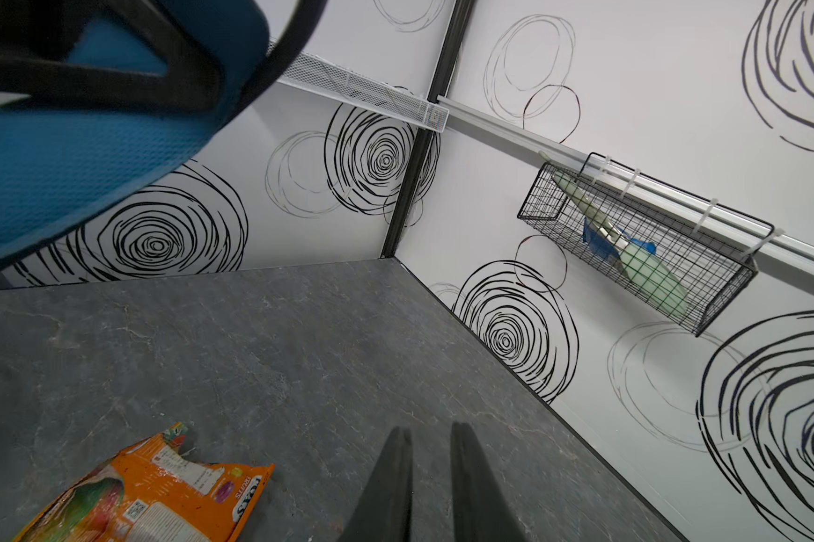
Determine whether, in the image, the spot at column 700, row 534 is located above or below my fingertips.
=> Below
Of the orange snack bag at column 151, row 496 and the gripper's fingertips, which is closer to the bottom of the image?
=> The orange snack bag at column 151, row 496
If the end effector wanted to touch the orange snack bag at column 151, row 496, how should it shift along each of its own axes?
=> 23.8cm left, then 20.5cm down, then 9.5cm forward
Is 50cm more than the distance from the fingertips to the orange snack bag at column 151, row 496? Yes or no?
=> Yes
